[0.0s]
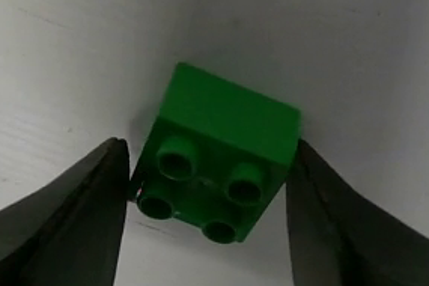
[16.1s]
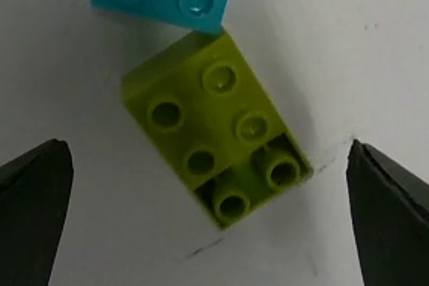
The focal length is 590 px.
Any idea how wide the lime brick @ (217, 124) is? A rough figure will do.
About 0.03 m, judging by the image.
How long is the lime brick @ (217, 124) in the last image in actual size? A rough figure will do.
Approximately 0.05 m.
